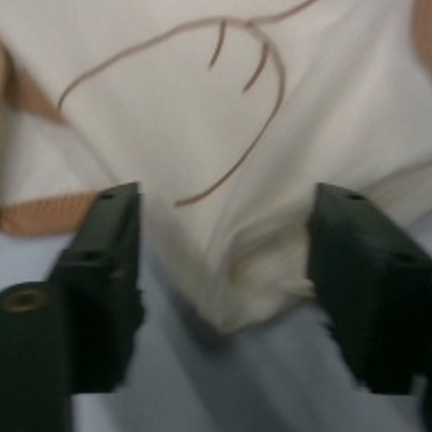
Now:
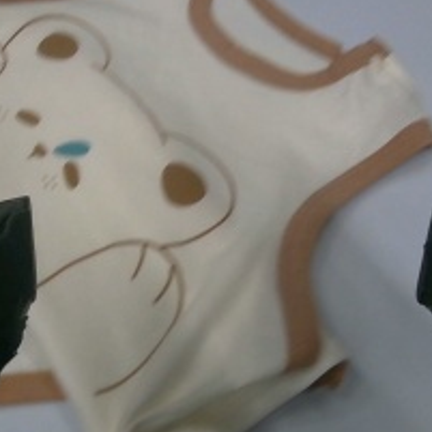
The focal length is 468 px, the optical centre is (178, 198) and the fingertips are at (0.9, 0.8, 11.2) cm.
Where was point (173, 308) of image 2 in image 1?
[271, 94]
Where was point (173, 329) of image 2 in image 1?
[275, 119]
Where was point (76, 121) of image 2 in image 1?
out of view
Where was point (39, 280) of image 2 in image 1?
[85, 72]
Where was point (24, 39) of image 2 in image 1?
out of view
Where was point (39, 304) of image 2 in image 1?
[88, 98]
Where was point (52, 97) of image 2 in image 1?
out of view
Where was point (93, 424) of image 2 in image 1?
[176, 239]
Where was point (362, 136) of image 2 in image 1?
out of view
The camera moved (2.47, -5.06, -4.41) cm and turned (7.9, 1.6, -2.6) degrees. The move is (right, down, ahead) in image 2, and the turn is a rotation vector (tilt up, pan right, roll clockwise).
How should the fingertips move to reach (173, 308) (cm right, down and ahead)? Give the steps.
Match in image 1: (271, 94)
Lens distortion: small
Corrected for the turn = (271, 94) rotated by (-7.9, -1.6, 2.6) degrees = (259, 164)
Shift in y = 164 - 308 = -144 px
Pixels from centre = 164 - 198 = -34 px
Depth = (focal length × move down - pixels from centre × move ahead) / shift = (468 × (-5.06) - (-34) × (-4.41)) / (-144) = (-2368.08 - 149.94) / (-144) = -2518.02 / (-144) = 17.5 cm
Right of the camera = (x - centre x) × depth / focal length = (173 - 178) × 17.5 / 468 = -0.2 cm
Down from the camera = (y - centre y) × depth / focal length = (308 - 198) × 17.5 / 468 = 4.1 cm
Offset = (right, down, depth) - fingertips = (-0.2, 4.1, 17.5) - (0.9, 0.8, 11.2) = (-1.1, 3.3, 6.3) cm
Between the fingers? no
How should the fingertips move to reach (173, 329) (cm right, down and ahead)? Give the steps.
Match in image 1: (275, 119)
Lens distortion: small
Corrected for the turn = (275, 119) rotated by (-7.9, -1.6, 2.6) degrees = (262, 189)
Shift in y = 189 - 329 = -140 px
Pixels from centre = 189 - 198 = -9 px
Depth = (focal length × move down - pixels from centre × move ahead) / shift = (468 × (-5.06) - (-9) × (-4.41)) / (-140) = (-2368.08 - 39.69) / (-140) = -2407.77 / (-140) = 17.2 cm
Right of the camera = (x - centre x) × depth / focal length = (173 - 178) × 17.2 / 468 = -0.2 cm
Down from the camera = (y - centre y) × depth / focal length = (329 - 198) × 17.2 / 468 = 4.8 cm
Offset = (right, down, depth) - fingertips = (-0.2, 4.8, 17.2) - (0.9, 0.8, 11.2) = (-1.1, 4.0, 6.0) cm
Between the fingers? no
